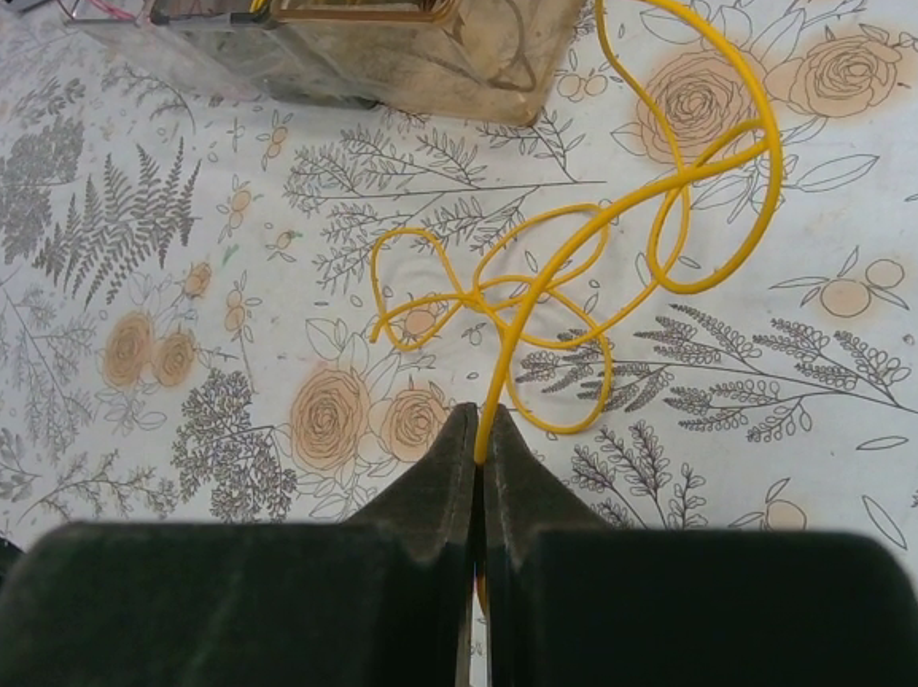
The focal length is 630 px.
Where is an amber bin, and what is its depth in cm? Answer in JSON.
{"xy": [463, 38], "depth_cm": 18.2}
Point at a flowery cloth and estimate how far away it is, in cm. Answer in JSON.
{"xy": [180, 368], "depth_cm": 29.3}
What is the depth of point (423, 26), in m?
0.176
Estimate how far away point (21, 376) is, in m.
0.365
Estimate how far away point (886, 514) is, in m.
0.148
